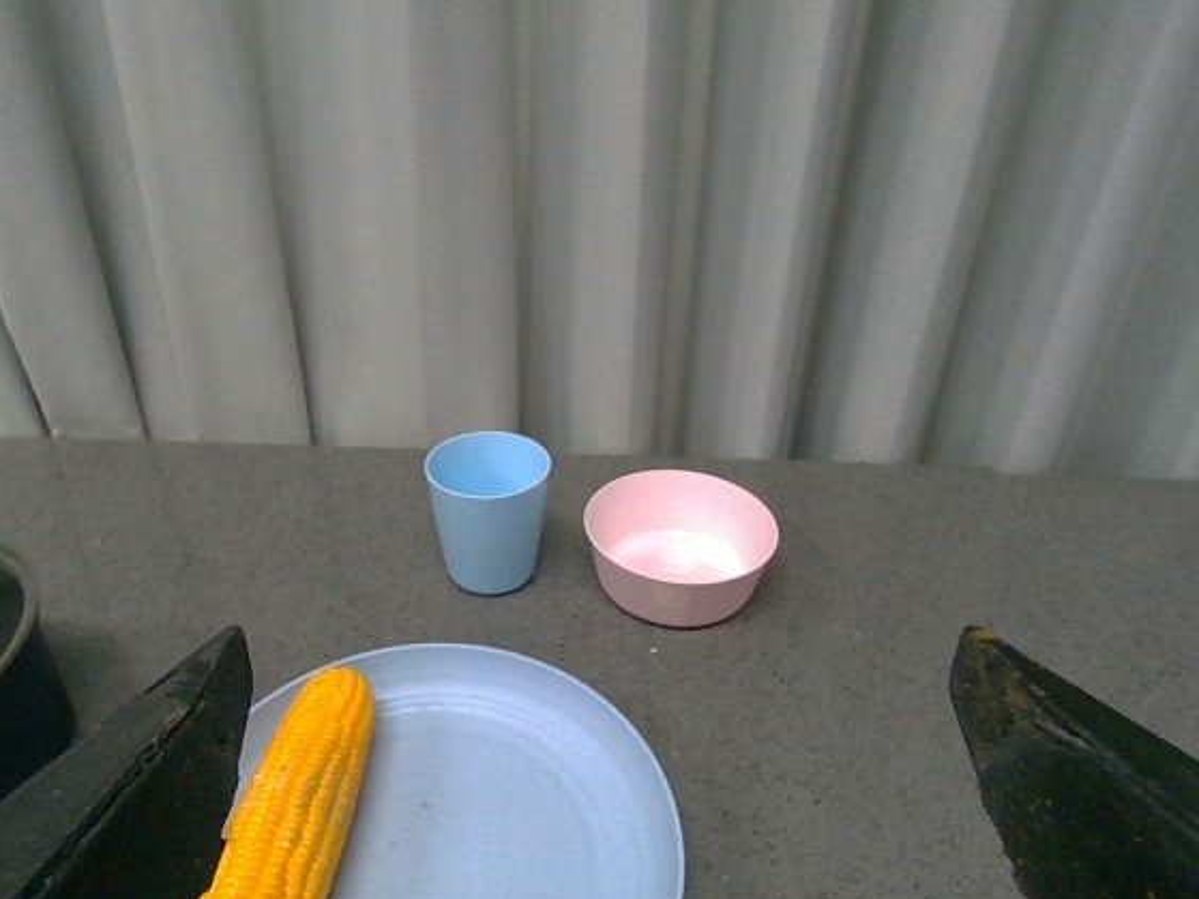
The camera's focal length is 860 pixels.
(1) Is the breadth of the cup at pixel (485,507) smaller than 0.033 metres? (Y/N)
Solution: N
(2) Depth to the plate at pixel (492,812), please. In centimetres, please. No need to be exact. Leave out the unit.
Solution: 40
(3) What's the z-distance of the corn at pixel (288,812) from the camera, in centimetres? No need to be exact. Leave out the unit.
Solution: 35
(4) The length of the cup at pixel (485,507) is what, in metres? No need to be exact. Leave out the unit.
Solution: 0.10
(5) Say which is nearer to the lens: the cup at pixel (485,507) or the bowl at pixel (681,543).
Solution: cup
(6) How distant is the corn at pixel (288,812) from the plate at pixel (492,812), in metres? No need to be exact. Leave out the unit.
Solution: 0.10
